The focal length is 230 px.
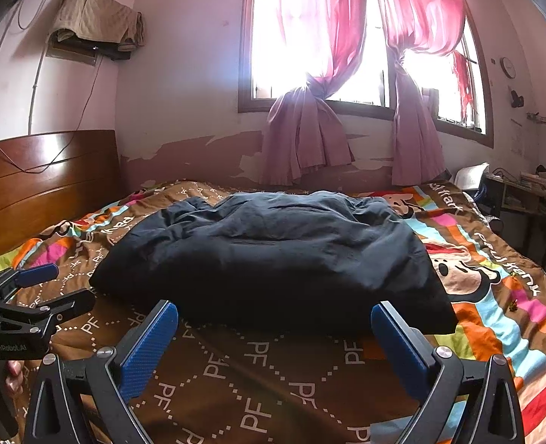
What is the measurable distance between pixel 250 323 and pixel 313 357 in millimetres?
82

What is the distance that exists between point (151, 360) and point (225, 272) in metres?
0.177

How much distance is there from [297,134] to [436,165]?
32.46 inches

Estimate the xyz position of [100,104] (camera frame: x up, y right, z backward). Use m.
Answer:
(0.771, -1.100, -1.042)

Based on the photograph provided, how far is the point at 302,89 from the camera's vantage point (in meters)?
1.106

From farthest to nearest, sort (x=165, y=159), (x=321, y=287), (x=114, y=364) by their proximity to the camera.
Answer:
(x=165, y=159) → (x=321, y=287) → (x=114, y=364)

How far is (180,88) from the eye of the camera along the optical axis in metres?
1.162

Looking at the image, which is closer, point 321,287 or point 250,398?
point 250,398

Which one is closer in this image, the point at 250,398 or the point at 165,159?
the point at 250,398

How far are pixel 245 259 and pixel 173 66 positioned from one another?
146.1cm

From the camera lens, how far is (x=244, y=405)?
0.166 metres

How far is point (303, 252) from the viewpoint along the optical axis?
0.256m

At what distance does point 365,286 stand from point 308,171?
40.07 inches

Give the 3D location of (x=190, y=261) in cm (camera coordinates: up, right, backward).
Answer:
(-4.7, -10.1, -26.8)

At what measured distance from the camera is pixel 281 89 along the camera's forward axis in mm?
1161

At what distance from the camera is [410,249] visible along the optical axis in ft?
0.840

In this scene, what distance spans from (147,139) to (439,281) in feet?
5.134

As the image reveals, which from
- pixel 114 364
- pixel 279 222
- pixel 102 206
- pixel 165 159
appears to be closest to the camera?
pixel 114 364

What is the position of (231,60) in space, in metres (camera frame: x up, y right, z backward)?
(0.940, -0.238, -1.098)

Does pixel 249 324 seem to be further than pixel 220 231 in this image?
No

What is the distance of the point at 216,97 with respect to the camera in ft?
3.848

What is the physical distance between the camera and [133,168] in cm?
132.7

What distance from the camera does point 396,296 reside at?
20.5 cm
